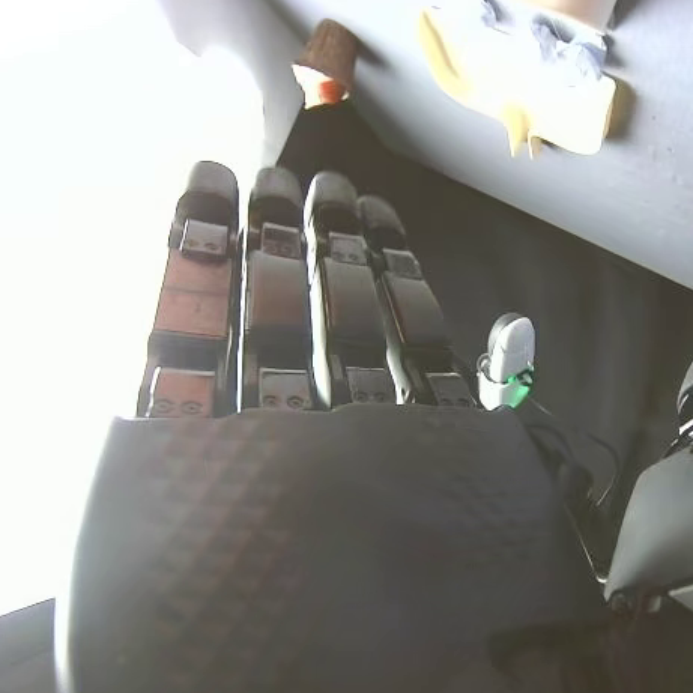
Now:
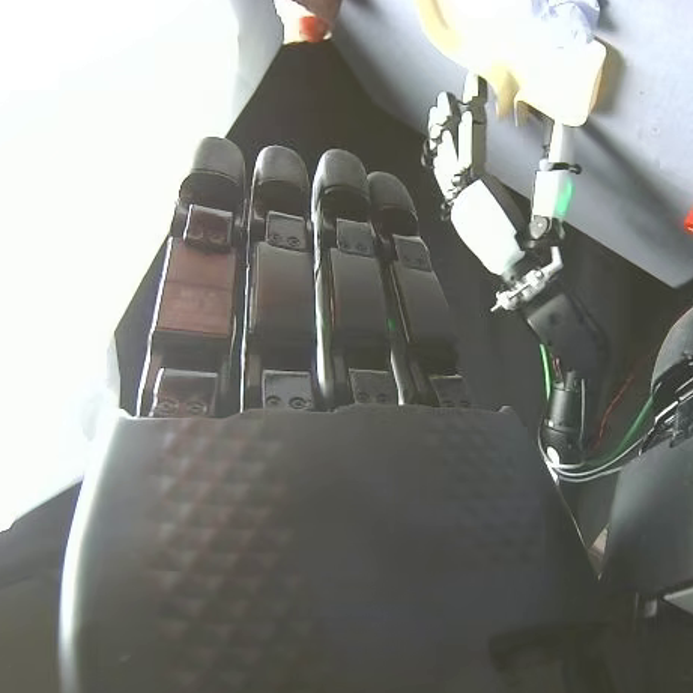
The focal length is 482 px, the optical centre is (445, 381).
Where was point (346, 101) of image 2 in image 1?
[363, 150]
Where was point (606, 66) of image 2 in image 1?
[617, 98]
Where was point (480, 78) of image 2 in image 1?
[494, 120]
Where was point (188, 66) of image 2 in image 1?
[219, 139]
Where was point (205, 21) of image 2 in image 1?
[231, 97]
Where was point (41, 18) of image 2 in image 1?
[88, 114]
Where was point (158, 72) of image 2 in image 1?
[193, 148]
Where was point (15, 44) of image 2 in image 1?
[67, 140]
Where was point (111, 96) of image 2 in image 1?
[153, 176]
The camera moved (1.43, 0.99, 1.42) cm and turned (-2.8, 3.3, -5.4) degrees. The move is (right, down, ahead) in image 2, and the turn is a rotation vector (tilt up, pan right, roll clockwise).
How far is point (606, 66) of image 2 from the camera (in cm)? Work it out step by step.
Same point in image 1: (617, 98)
Lens distortion: too large to triangulate
Depth by eye ~ 36.4 cm
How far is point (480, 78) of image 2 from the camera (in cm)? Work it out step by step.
Same point in image 1: (494, 120)
Lens distortion: too large to triangulate
Depth by eye ~ 47.0 cm
